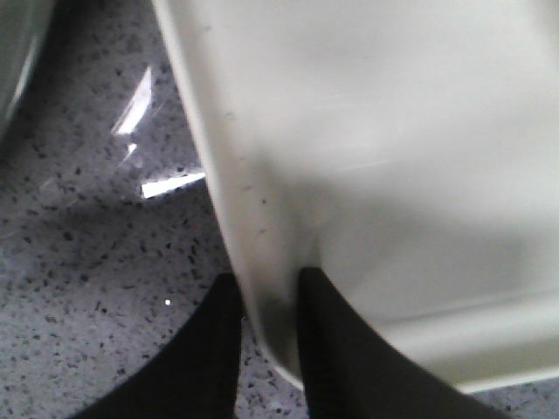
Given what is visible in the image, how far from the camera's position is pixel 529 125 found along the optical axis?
0.355 feet

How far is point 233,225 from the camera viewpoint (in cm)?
11.5

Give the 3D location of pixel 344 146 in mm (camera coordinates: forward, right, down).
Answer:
(112, 20, -12)

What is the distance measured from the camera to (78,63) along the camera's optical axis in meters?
0.109

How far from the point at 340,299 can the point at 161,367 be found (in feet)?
0.139

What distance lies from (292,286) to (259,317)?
12 millimetres

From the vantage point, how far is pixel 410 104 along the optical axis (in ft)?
0.354

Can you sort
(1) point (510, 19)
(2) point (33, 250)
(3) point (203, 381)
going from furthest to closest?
(2) point (33, 250) > (1) point (510, 19) > (3) point (203, 381)

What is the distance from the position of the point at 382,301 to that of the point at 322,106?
0.058 meters

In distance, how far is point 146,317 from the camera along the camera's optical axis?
128 mm

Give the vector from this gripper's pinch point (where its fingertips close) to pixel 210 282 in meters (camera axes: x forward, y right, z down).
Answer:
(0.004, -0.017, -0.004)

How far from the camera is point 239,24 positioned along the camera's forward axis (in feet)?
0.344

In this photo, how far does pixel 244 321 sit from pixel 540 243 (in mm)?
84

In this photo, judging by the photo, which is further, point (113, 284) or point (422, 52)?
point (113, 284)

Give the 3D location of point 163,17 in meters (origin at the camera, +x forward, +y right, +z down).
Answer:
(0.101, -0.024, -0.040)

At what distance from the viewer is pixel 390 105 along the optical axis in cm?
10.8

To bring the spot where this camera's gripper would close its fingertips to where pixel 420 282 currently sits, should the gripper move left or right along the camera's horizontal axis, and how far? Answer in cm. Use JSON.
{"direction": "right", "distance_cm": 4.2}

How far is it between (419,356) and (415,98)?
7.3 centimetres

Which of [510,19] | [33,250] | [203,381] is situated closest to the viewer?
[203,381]

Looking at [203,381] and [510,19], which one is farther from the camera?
[510,19]

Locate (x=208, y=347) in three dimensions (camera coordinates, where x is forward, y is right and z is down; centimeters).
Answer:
(7.8, -1.1, 2.9)

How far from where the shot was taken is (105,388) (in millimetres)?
136

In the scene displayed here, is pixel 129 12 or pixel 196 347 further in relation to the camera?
pixel 129 12

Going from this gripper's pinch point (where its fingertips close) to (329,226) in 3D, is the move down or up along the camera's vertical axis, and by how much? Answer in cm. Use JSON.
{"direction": "up", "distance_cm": 2.0}

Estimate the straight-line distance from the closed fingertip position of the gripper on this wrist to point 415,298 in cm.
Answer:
4.1

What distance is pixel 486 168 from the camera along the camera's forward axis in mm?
111

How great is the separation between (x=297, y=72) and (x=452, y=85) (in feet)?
0.125
